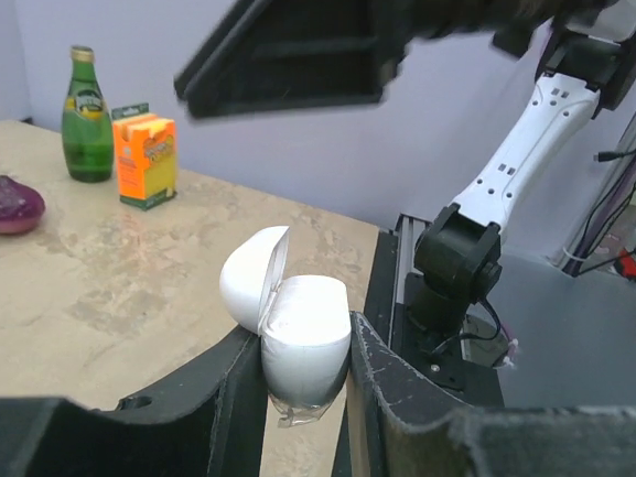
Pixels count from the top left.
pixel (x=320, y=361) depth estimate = 11 cm
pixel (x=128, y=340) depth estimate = 42 cm
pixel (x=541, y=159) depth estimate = 44 cm
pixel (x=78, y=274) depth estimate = 48 cm
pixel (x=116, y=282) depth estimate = 49 cm
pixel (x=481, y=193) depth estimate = 44 cm
